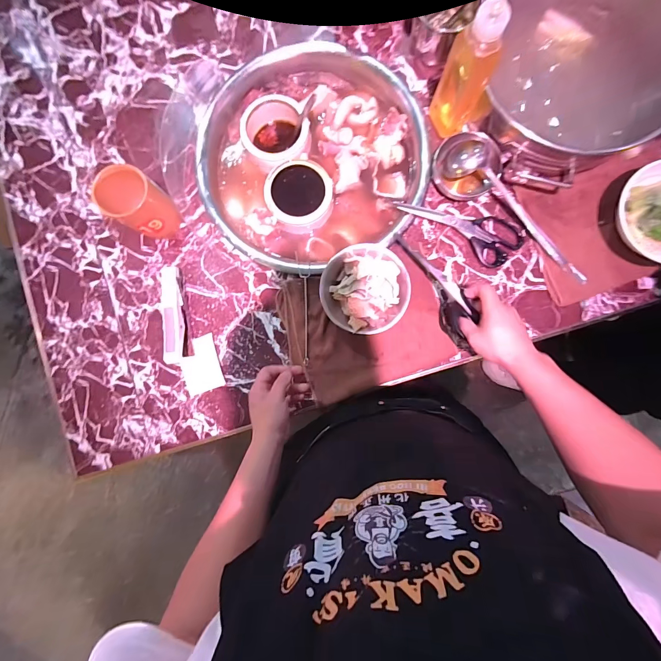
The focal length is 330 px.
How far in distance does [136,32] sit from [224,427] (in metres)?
0.794

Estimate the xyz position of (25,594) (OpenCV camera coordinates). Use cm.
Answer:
(-128.5, 111.4, 140.8)

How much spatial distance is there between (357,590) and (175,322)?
493 millimetres

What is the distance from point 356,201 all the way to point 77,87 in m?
0.596

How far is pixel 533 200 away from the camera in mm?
615

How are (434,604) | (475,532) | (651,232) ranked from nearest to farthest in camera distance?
(434,604) → (475,532) → (651,232)

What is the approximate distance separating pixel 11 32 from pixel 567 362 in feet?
6.053

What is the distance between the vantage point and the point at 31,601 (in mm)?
1412

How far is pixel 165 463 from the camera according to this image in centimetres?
138.7

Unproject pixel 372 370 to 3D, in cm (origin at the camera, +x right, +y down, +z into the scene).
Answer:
(7.7, 7.3, 61.5)

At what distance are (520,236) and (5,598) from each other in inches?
90.90

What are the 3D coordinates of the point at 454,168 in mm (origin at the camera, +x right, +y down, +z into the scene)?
(221, -287, 594)

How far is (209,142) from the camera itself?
0.642 meters

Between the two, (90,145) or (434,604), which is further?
(90,145)

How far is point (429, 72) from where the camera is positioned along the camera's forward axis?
0.646 metres

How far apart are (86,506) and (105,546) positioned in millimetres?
213

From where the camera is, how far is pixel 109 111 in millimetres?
652

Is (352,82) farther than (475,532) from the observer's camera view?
Yes

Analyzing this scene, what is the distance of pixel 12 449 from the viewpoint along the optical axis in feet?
4.869

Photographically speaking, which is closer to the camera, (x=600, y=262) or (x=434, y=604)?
(x=434, y=604)

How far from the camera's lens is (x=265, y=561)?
0.977 ft

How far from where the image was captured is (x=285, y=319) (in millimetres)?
625

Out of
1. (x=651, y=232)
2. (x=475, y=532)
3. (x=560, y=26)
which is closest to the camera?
(x=475, y=532)
